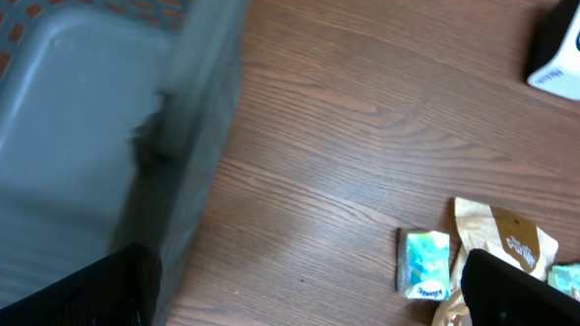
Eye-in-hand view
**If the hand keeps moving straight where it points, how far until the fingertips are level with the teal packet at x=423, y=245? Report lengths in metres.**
0.20 m

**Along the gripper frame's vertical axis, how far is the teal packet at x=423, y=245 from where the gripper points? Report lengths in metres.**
down: 0.18 m

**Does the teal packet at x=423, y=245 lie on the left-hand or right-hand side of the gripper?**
right

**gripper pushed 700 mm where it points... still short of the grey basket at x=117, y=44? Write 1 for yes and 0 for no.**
0

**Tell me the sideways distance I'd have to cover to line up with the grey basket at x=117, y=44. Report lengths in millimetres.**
left: 212 mm

